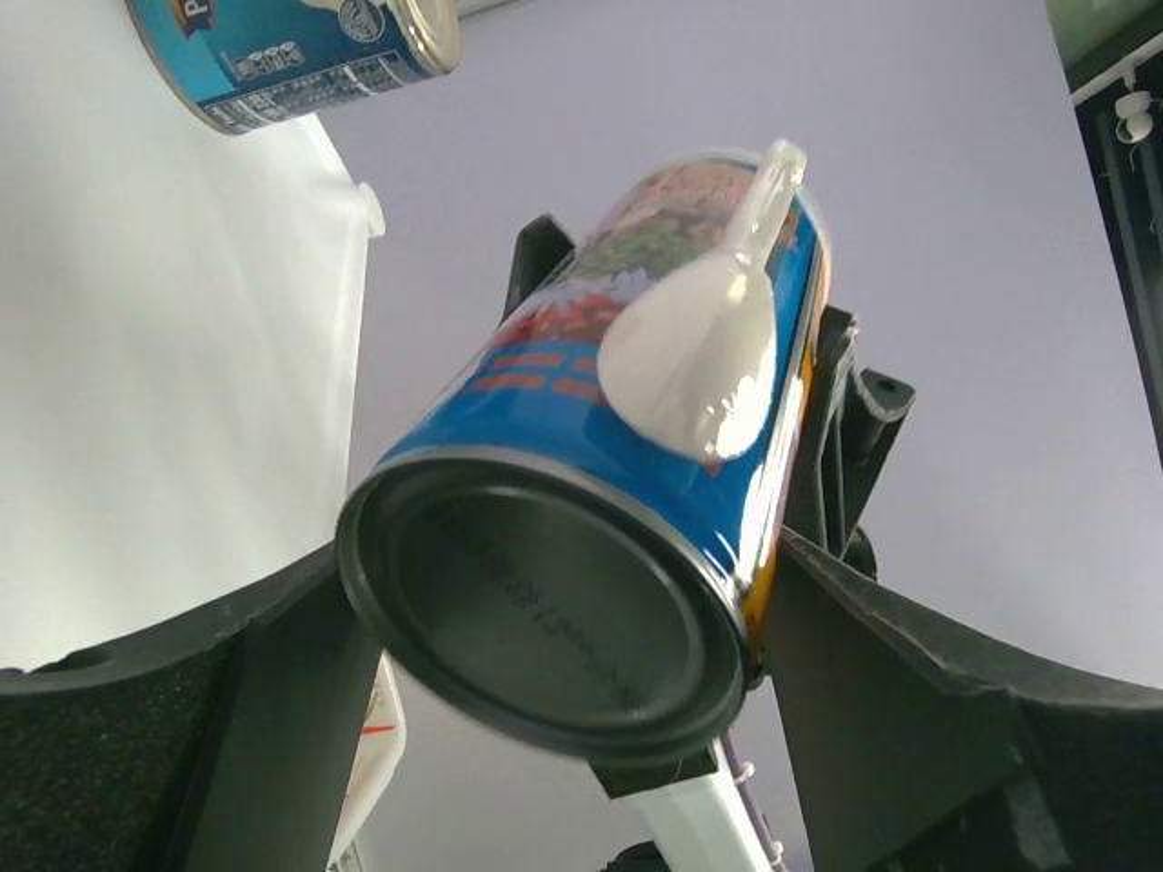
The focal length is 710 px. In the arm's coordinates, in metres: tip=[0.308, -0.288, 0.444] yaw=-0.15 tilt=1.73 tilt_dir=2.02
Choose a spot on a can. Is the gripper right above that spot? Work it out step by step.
Can: pixel (251, 64)
Spot straight below the gripper: (27, 679)
Error right in the picture: about -0.168 m (measured parallel to the ground, though from here the point appears right of the landing spot)
Error up in the picture: about 0.184 m
Picture right, in the arm's axes = (cos(yaw), sin(yaw)) = (cos(-0.15), sin(-0.15)) = (0.989, -0.149)
Picture up, in the arm's axes = (-sin(yaw), cos(yaw)) = (0.149, 0.989)
Move = error right * picture right + error up * picture up = -0.168 * (0.989, -0.149) + 0.184 * (0.149, 0.989) = (-0.139, 0.207) m
New position = tip + move = (0.308, -0.288) + (-0.139, 0.207) = (0.169, -0.081) m
Length of the move = sqrt((-0.139)^2 + 0.207^2) = 0.249 m
Lined up (within 0.02 m)? 0.249 >= 0.02, so no
